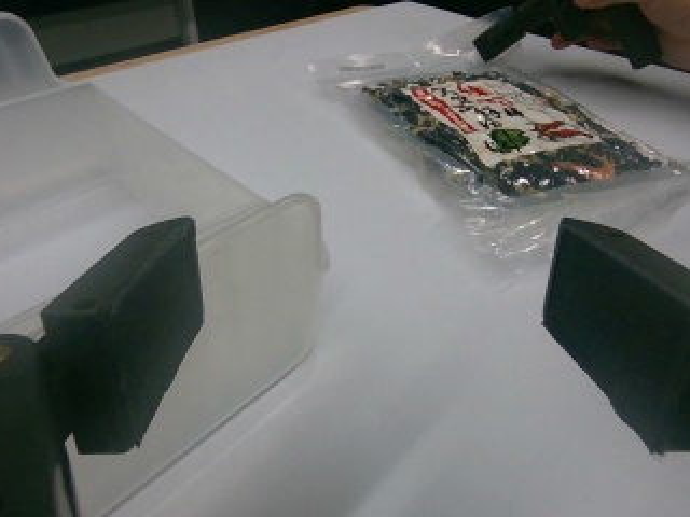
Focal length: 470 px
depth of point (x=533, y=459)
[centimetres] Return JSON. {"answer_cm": 16.9}
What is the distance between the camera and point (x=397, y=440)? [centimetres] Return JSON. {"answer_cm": 17.3}
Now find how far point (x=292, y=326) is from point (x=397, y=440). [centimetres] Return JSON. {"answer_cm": 5.8}
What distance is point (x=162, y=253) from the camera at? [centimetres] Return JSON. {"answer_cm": 8.5}
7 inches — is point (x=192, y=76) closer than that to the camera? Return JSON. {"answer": false}
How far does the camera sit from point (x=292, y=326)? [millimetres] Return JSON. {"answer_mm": 170}
